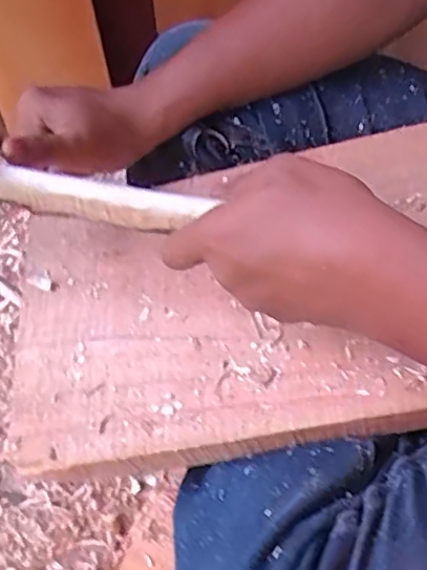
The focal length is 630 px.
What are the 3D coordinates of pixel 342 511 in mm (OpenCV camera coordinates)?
(61, 108, 291)

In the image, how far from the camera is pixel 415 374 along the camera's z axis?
330mm

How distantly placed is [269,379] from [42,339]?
0.154 m

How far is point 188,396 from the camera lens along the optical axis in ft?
1.186

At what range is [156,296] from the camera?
40.7 centimetres

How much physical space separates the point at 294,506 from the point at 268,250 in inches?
4.96

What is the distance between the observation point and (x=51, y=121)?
1.404ft

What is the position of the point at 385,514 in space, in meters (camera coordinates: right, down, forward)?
(0.081, 0.108, 0.285)

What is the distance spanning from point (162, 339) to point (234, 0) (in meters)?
0.354

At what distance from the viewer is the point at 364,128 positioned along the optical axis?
0.463 m

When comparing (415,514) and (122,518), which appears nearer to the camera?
(415,514)

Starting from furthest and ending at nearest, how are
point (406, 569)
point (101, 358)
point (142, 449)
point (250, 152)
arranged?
point (250, 152) → point (101, 358) → point (142, 449) → point (406, 569)

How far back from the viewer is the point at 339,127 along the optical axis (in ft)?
1.523

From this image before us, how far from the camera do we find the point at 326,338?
355 millimetres

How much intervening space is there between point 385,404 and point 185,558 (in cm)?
13.8

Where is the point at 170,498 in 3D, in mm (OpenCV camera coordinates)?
(-34, 169, 490)

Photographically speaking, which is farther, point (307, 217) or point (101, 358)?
point (101, 358)

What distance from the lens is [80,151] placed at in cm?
42.2

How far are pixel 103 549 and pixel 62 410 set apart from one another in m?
0.172

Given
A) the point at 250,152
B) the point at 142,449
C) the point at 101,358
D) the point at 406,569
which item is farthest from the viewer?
the point at 250,152

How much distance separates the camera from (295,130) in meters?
0.460

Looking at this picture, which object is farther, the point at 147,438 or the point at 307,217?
the point at 147,438

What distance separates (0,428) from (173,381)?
24.7 centimetres
